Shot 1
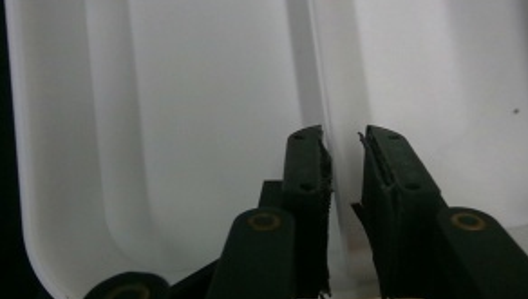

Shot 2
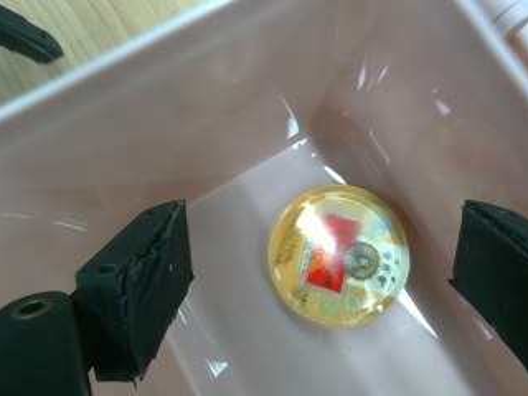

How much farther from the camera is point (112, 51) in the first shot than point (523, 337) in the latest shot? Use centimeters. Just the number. 5.5
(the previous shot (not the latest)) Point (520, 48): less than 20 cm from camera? yes
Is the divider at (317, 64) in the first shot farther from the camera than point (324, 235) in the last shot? no
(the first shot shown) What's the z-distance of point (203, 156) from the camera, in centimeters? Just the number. 11.5
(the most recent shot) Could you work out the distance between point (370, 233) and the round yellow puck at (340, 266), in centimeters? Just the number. 2.3
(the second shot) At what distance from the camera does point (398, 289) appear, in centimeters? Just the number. 17.7
